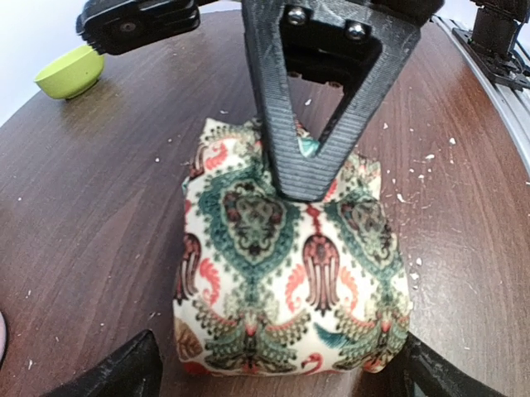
Keeping the gripper fixed, to line up with it the green bowl at (x=67, y=78) would have to be pushed in this view to the right.
The side of the image the fabric at (x=291, y=287) must move toward to reach the green bowl at (x=67, y=78) is the left.
With the green bowl at (x=67, y=78) as reference, camera depth of the fabric at (x=291, y=287): closer.
Sliding the fabric at (x=291, y=287) over to the green bowl at (x=67, y=78) would move it in the image in this vertical direction: up.
